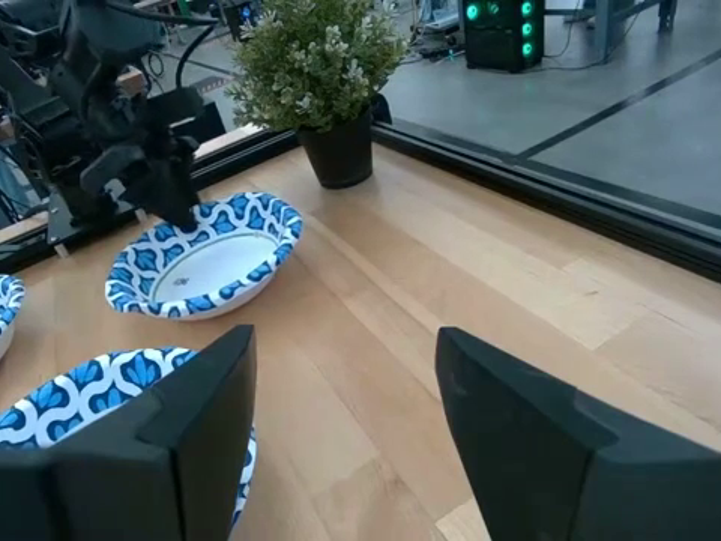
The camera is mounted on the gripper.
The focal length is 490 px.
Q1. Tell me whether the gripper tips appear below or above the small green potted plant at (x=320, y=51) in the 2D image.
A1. In the 2D image, the gripper tips are below the small green potted plant at (x=320, y=51).

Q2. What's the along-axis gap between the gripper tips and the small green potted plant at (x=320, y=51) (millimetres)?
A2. Close to 388 mm.

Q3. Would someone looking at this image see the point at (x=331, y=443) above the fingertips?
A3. No.

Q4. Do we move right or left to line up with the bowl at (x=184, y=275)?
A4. Should be left.

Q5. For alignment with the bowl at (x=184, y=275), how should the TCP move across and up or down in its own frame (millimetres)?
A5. The gripper should go 137 mm left and 121 mm down.

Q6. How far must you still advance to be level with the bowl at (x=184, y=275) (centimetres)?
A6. It's 36.3 cm.

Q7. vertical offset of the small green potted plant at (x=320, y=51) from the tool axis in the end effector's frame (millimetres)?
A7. You'd move 88 mm up.

